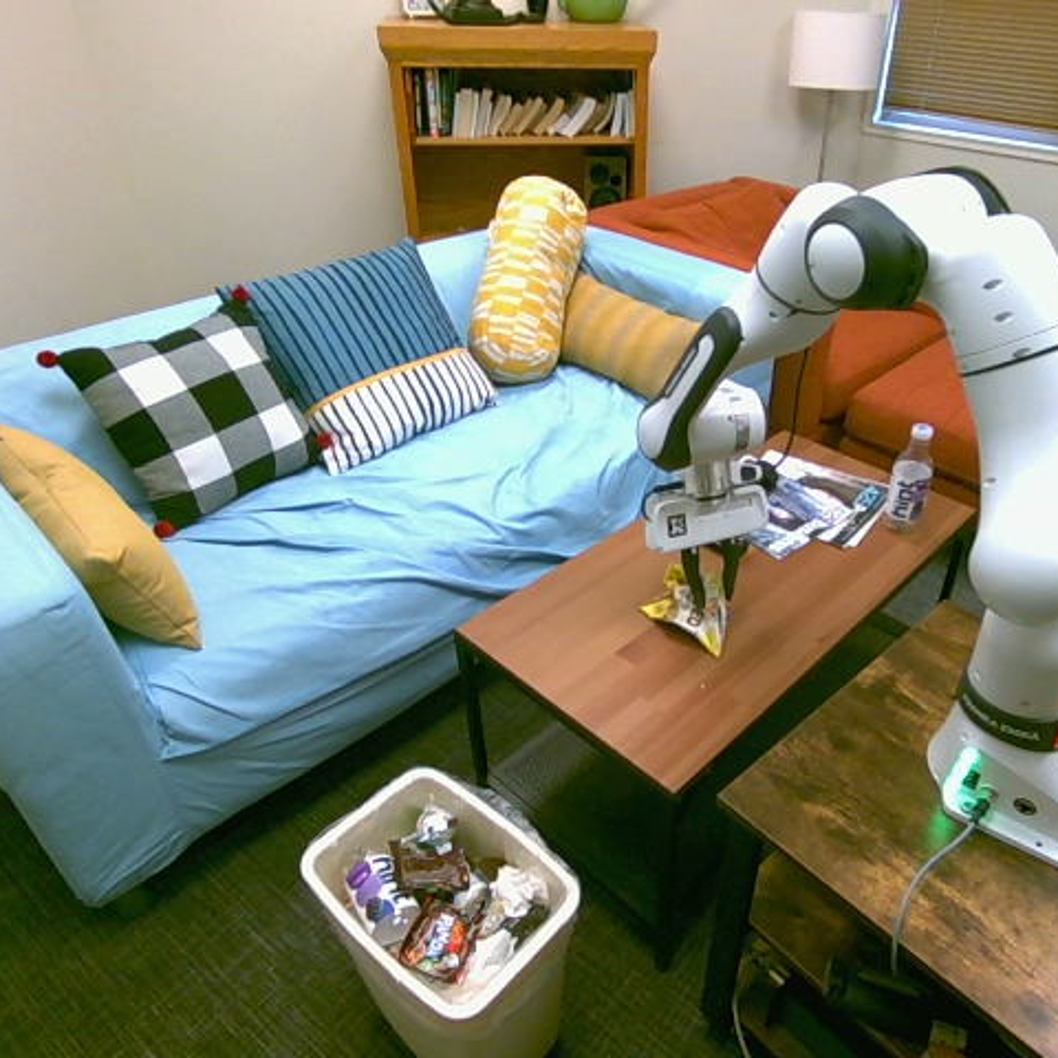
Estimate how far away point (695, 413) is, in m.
1.074
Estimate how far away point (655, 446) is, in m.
1.123
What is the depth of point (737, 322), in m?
0.988
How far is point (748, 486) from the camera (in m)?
1.291
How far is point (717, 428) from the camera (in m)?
1.129
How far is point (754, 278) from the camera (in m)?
0.979
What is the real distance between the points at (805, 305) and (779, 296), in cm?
3.0
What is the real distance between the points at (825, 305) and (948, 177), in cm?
17.5
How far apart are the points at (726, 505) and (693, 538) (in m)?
0.073
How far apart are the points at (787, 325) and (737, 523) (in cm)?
39.6
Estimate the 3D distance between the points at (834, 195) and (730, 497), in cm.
50.0
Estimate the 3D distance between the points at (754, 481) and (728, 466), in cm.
6.5
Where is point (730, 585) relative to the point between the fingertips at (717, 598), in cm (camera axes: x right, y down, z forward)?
2.1, -2.0, 0.5
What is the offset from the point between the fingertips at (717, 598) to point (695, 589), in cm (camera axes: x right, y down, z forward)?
-3.5, -1.5, -2.2
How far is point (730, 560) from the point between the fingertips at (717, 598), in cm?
6.1
